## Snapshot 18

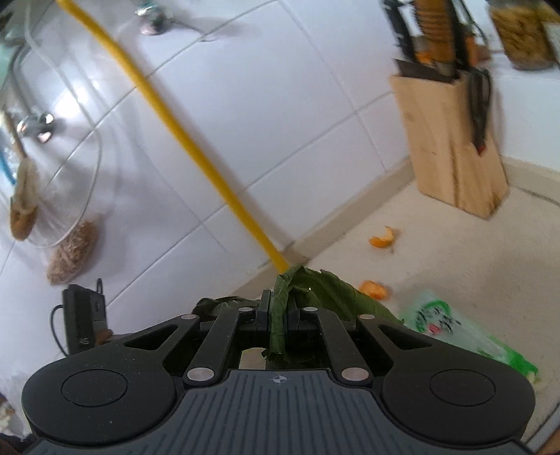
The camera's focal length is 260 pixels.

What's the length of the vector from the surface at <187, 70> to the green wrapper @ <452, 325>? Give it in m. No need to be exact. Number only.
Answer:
0.48
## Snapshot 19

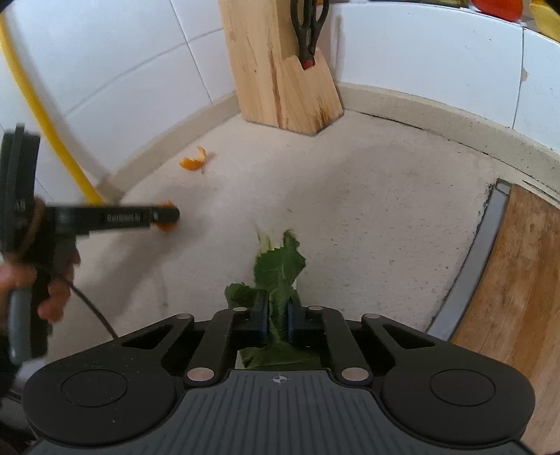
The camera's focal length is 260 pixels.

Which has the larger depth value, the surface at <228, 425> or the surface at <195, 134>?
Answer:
surface at <195, 134>
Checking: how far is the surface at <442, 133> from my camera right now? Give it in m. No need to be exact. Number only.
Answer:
0.26
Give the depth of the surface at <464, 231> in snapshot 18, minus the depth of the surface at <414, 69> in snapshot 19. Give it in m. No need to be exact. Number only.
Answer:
0.05
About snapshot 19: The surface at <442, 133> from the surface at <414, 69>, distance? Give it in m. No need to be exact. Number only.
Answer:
0.09
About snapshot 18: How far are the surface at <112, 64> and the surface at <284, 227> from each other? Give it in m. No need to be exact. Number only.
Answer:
0.41
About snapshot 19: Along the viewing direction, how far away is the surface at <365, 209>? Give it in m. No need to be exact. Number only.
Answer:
0.23
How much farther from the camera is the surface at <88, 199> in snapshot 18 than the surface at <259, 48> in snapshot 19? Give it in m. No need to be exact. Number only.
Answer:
0.09
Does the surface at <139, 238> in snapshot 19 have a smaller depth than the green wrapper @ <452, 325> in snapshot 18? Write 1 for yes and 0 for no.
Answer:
0
